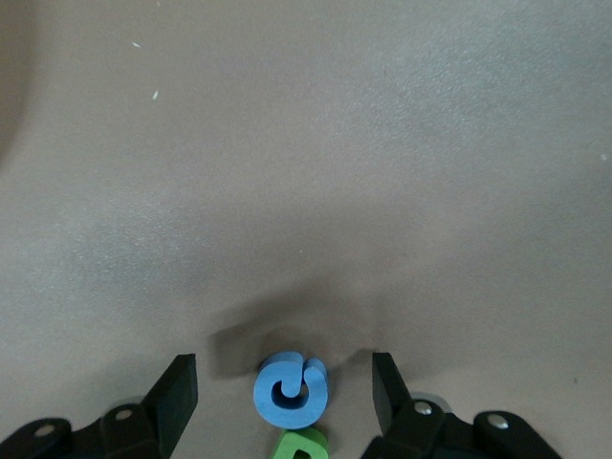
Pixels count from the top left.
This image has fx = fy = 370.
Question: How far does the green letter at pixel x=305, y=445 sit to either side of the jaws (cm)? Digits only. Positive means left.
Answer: -1.0

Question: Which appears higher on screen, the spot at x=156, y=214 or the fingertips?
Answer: the spot at x=156, y=214

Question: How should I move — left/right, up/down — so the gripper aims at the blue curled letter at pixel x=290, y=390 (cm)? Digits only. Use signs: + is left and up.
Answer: [-0.3, -0.5]

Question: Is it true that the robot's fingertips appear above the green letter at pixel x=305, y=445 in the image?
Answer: yes

